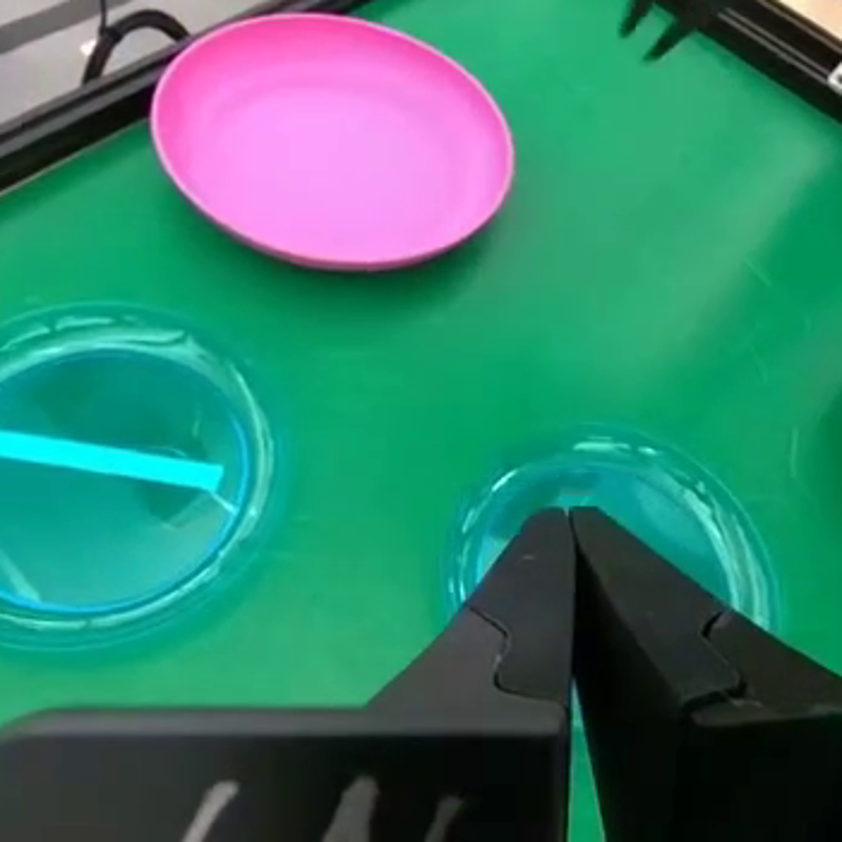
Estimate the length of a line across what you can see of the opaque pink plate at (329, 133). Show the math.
True span ≈ 19.3 cm
Edges: (163, 74), (497, 208)
Span in the image = √((497 − 163)² + (208 − 74)²) = 360 px
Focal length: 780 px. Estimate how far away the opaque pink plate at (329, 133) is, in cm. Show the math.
Distance = focal length × true span / span in the image = 780 × 19.3 / 360 = 41.8 cm
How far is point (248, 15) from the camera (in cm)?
46.2
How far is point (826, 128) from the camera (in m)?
0.590
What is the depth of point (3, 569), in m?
0.300
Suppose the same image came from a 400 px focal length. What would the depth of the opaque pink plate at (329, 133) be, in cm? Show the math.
Distance = focal length × true span / span in the image = 400 × 19.3 / 360 = 21.4 cm
